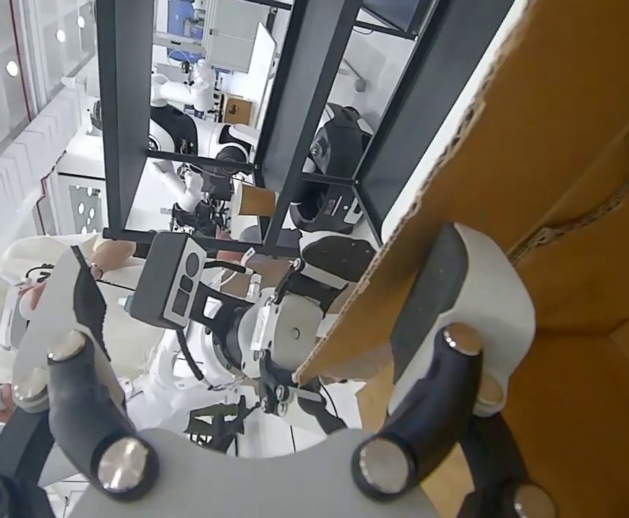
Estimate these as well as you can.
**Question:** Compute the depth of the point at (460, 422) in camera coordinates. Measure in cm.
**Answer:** 7.1 centimeters

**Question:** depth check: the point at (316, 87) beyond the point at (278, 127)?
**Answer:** No

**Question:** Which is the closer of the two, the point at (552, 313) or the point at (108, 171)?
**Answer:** The point at (552, 313)

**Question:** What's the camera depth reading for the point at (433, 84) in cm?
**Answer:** 82.6 centimeters

